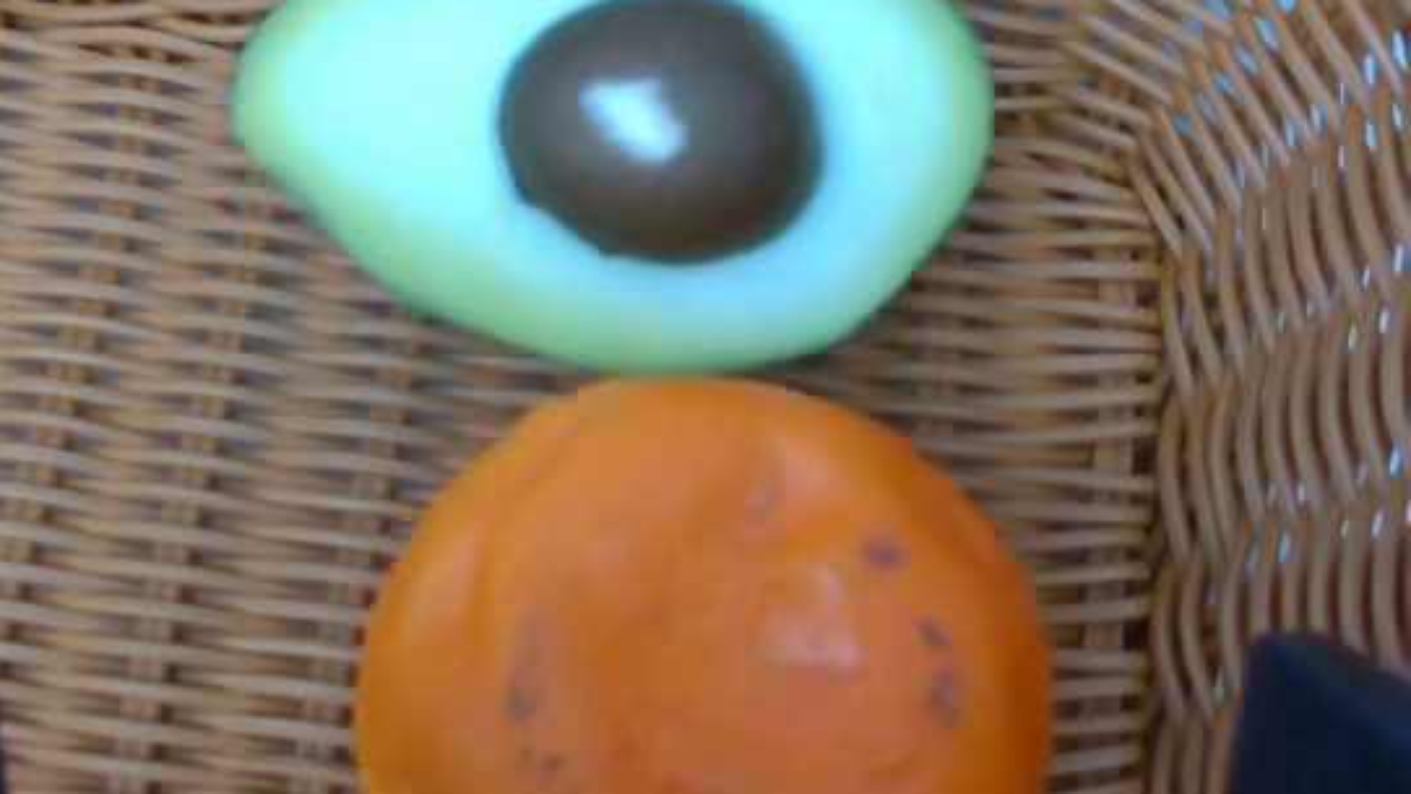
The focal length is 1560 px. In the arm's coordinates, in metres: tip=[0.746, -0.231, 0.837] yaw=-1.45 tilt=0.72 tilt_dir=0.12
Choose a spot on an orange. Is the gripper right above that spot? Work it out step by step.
Orange: at (709, 665)
Going straight down, the gripper lands at: (625, 755)
Gap right in the image ≈ 0.009 m
Gap up in the image ≈ 0.008 m
Image right, in the arm's axes = (cos(yaw), sin(yaw)) = (cos(-1.45), sin(-1.45)) = (0.121, -0.993)
Image up, in the arm's axes = (-sin(yaw), cos(yaw)) = (0.993, 0.121)
Move = gap right × image right + gap up × image up = 0.009 × (0.121, -0.993) + 0.008 × (0.993, 0.121) = (0.009, -0.008) m
New position = tip + move = (0.746, -0.231) + (0.009, -0.008) = (0.755, -0.239) m
Distance to move = √(0.009² + (-0.008)²) = 0.012 m
Lined up (within 0.02 m)? 0.012 < 0.02, so yes
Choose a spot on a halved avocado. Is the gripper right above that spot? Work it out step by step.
Halved avocado: at (618, 108)
Going straight down, the gripper lands at: (625, 755)
Gap right in the image ≈ 0.000 m
Gap up in the image ≈ 0.070 m
Image right, in the arm's axes = (cos(yaw), sin(yaw)) = (cos(-1.45), sin(-1.45)) = (0.121, -0.993)
Image up, in the arm's axes = (-sin(yaw), cos(yaw)) = (0.993, 0.121)
Move = gap right × image right + gap up × image up = 0.000 × (0.121, -0.993) + 0.070 × (0.993, 0.121) = (0.070, 0.008) m
New position = tip + move = (0.746, -0.231) + (0.070, 0.008) = (0.816, -0.223) m
Distance to move = √(0.070² + 0.008²) = 0.070 m
Lined up (within 0.02 m)? 0.070 ≥ 0.02, so no
